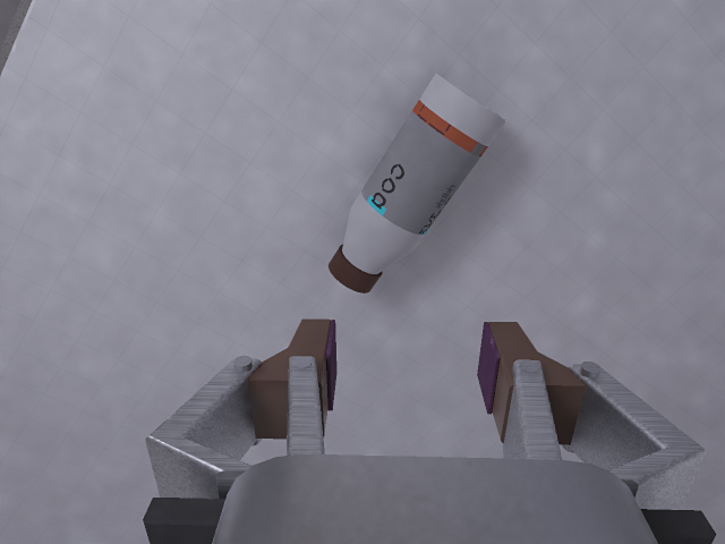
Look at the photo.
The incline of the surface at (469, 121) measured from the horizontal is 3°.
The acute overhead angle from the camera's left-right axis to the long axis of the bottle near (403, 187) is 59°.
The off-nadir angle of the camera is 30°.
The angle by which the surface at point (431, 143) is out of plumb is 61°.
